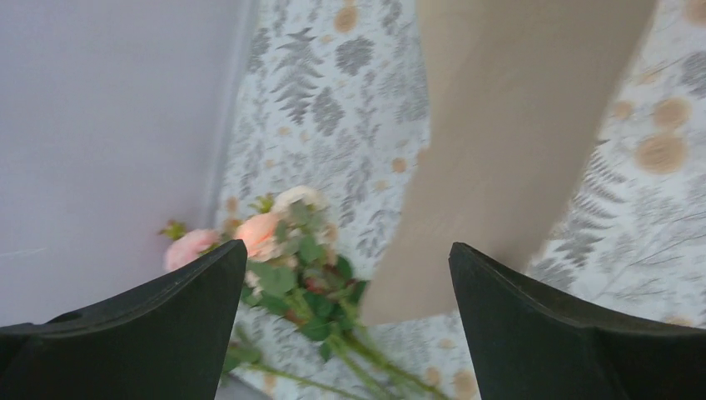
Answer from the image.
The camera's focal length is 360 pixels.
Of the surface at x=298, y=37 and the surface at x=125, y=358, the camera is farther from the surface at x=298, y=37.
Along the camera's viewing axis, the surface at x=95, y=308 is 81 mm out.
In this photo, of the surface at x=297, y=266 and the surface at x=685, y=192, the more distant one is the surface at x=297, y=266.
Seen from the camera, the surface at x=320, y=373 lies at a depth of 526 mm.
The vector from the surface at x=233, y=35 to the surface at x=95, y=308 has a length of 650 mm.
From the lens, the surface at x=233, y=35 is about 625 mm away.
The estimated distance from the surface at x=297, y=266 to the surface at x=320, y=373 is 171 mm.
